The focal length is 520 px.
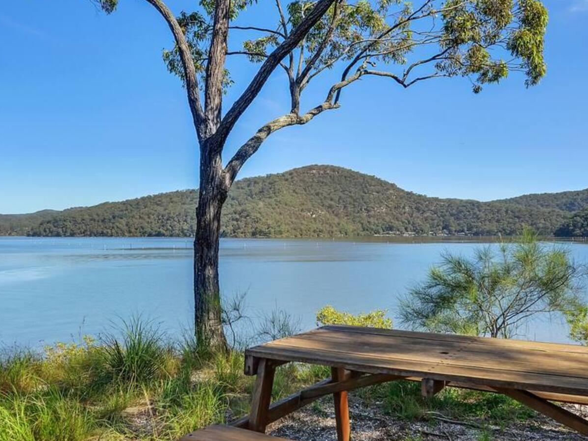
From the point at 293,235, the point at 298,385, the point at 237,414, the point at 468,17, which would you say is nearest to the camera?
the point at 237,414

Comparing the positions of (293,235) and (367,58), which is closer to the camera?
(367,58)

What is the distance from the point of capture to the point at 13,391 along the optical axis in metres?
3.53

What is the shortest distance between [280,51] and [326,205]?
69.1 metres

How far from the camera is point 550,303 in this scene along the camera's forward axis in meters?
6.38

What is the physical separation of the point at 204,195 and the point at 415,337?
2827 mm

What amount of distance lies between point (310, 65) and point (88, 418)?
4.07 metres

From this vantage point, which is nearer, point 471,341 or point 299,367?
point 471,341

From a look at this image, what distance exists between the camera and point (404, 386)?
3437mm

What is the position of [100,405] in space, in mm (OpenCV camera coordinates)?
(-1216, 1164, 3283)

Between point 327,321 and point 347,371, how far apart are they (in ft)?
15.1

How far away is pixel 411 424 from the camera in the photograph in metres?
2.98

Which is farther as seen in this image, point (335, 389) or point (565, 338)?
point (565, 338)

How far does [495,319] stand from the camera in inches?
249

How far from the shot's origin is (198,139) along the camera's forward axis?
492 cm

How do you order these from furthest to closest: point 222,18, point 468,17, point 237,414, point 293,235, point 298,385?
point 293,235, point 468,17, point 222,18, point 298,385, point 237,414

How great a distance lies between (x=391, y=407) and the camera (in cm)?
323

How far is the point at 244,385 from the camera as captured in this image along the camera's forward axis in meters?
3.74

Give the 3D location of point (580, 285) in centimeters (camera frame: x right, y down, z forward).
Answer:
(355, 81, 641)

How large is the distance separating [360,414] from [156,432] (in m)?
1.23

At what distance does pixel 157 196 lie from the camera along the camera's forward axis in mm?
77421

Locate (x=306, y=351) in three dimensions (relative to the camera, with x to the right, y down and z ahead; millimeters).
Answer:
(47, 509, 2031)

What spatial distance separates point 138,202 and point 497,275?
76.3 m
